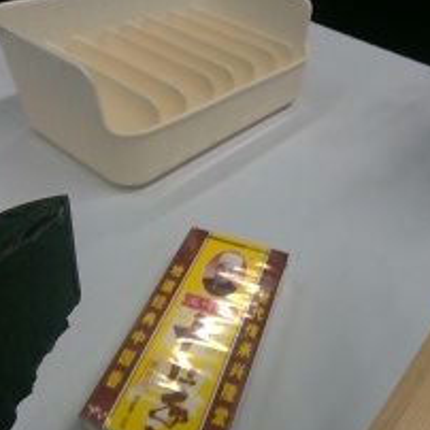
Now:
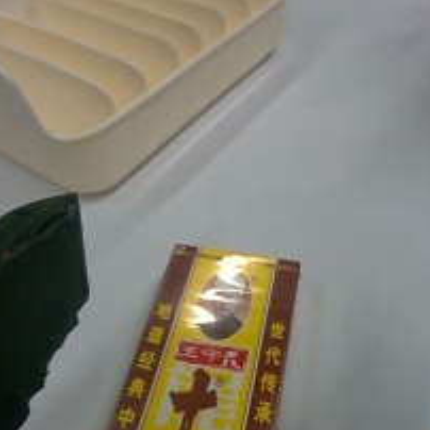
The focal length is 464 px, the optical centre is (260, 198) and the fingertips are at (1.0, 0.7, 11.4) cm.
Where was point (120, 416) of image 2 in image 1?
[133, 336]
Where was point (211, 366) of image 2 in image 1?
[208, 313]
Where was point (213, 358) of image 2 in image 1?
[211, 308]
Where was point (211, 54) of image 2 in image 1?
[241, 93]
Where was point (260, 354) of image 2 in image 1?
[248, 310]
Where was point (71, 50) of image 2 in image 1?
[132, 71]
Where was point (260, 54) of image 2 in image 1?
[279, 103]
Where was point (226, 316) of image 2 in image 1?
[225, 281]
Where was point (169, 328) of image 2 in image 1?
[179, 283]
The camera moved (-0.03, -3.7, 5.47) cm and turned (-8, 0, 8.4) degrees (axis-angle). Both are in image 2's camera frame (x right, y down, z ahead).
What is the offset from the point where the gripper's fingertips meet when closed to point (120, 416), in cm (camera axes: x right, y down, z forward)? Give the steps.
In image 1: (133, 336)
Lens distortion: small
Without the rotation = (133, 336) rotated by (8, 0, -8.4) degrees = (153, 284)
Disparity in y = 284 - 416 = -132 px
Pixels from centre = 284 - 198 = 86 px
Depth = (focal length * move down - pixels from centre * move ahead) / disparity = (464 * (-3.7) - 86 * 5.47) / (-132) = (-1716.8 - 470.42) / (-132) = -2187.22 / (-132) = 16.6 cm
Right of the camera = (x - centre x) * depth / focal length = (120 - 260) * 16.6 / 464 = -5.0 cm
Down from the camera = (y - centre y) * depth / focal length = (416 - 198) * 16.6 / 464 = 7.8 cm
From the fingertips = (right, down, depth) - fingertips = (-5.0, 7.8, 16.6) - (1.0, 0.7, 11.4) = (-6.0, 7.1, 5.2) cm
Between the fingers? no
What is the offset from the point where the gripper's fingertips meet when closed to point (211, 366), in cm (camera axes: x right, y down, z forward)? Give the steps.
In image 1: (208, 313)
Lens distortion: small
Without the rotation = (208, 313) rotated by (8, 0, -8.4) degrees = (222, 252)
Disparity in y = 252 - 366 = -114 px
Pixels from centre = 252 - 198 = 54 px
Depth = (focal length * move down - pixels from centre * move ahead) / disparity = (464 * (-3.7) - 54 * 5.47) / (-114) = (-1716.8 - 295.38) / (-114) = -2012.18 / (-114) = 17.7 cm
Right of the camera = (x - centre x) * depth / focal length = (211 - 260) * 17.7 / 464 = -1.9 cm
Down from the camera = (y - centre y) * depth / focal length = (366 - 198) * 17.7 / 464 = 6.4 cm
From the fingertips = (right, down, depth) - fingertips = (-1.9, 6.4, 17.7) - (1.0, 0.7, 11.4) = (-2.9, 5.7, 6.3) cm
Between the fingers? no
